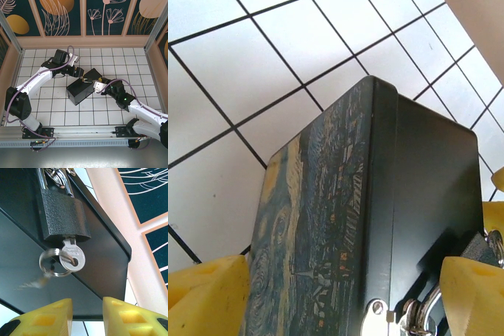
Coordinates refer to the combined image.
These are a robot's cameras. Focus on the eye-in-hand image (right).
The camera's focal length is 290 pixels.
Q1. Please estimate the fingertips' distance from the painted box at [327, 207]. Roughly is fine.
A1. 6cm

